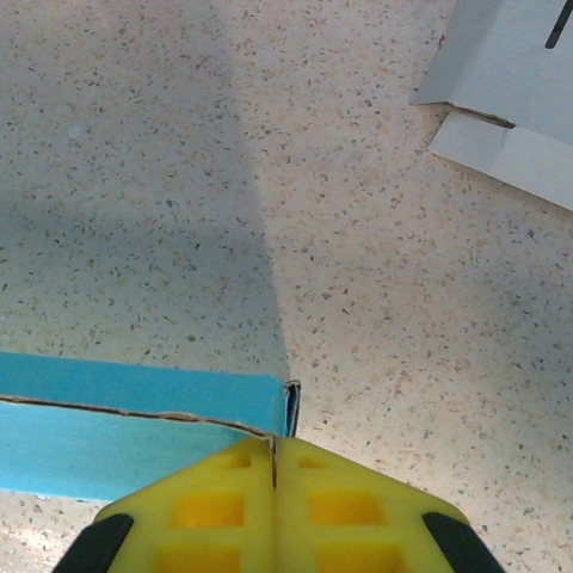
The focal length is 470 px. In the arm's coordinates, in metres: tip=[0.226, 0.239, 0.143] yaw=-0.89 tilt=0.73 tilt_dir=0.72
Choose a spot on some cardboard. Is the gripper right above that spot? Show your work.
Cardboard: at (544, 76)
Spot straight below the gripper: (286, 439)
Error right in the image ≈ 0.133 m
Error up in the image ≈ 0.173 m
Image right, in the arm's axes = (cos(yaw), sin(yaw)) = (cos(-0.89), sin(-0.89)) = (0.629, -0.777)
Image up, in the arm's axes = (-sin(yaw), cos(yaw)) = (0.777, 0.629)
Move = error right · image right + error up · image up = 0.133 · (0.629, -0.777) + 0.173 · (0.777, 0.629) = (0.218, 0.005) m
Goal = tip + move = (0.226, 0.239) + (0.218, 0.005) = (0.444, 0.244) m
Distance to move = √(0.218² + 0.005²) = 0.218 m
Lined up (within 0.02 m)? 0.218 ≥ 0.02, so no
